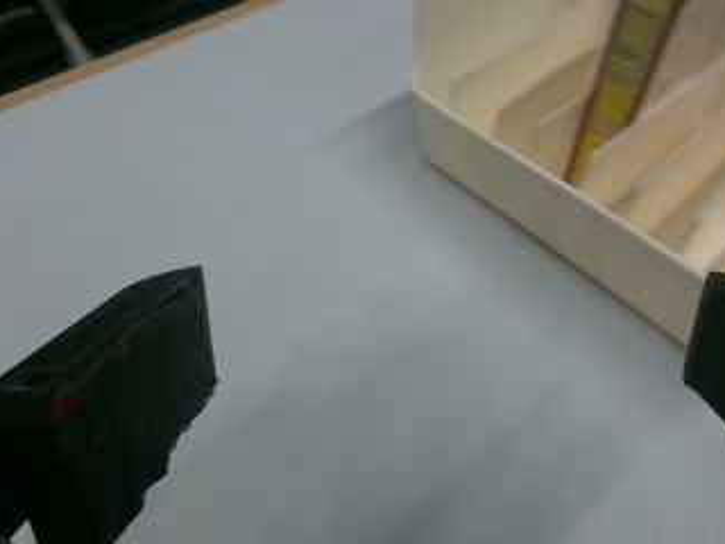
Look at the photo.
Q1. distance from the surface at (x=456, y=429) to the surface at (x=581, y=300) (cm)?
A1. Looks like 8.8 cm.

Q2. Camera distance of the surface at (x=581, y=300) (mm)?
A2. About 227 mm from the camera.

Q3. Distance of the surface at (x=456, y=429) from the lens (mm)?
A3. 198 mm.

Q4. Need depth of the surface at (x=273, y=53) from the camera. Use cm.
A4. That's 38.0 cm.

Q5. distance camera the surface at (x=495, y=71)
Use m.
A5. 0.251 m.

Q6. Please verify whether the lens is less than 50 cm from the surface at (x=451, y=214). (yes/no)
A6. Yes

